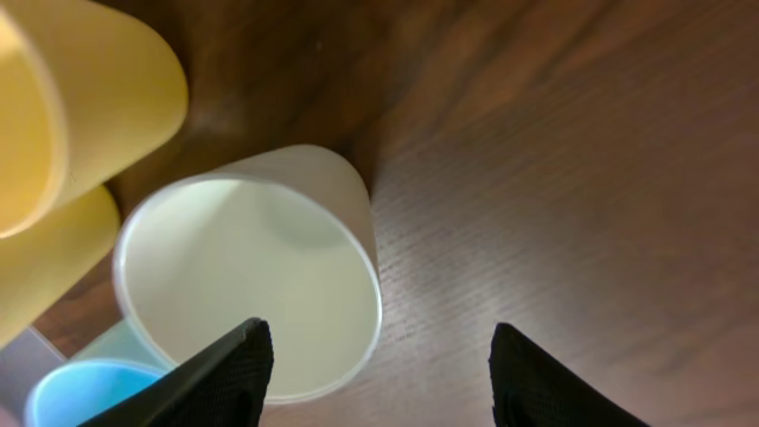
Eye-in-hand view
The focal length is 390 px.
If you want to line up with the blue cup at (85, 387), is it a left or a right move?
left
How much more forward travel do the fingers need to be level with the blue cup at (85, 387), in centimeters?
2.5
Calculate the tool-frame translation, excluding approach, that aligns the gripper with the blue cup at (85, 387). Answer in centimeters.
left by 10.3 / down by 4.2
